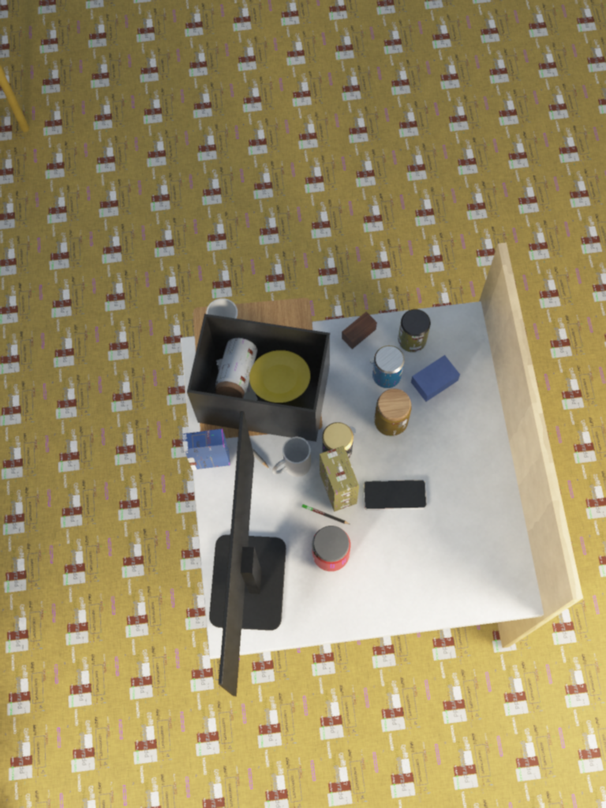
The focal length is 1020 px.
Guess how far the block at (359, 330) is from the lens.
2.58 m
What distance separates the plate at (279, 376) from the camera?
2.45 m
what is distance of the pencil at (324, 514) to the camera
2.46 m
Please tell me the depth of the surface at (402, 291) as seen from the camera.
3.33 m
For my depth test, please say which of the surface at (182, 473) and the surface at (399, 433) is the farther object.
The surface at (182, 473)
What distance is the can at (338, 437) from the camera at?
2.42 m
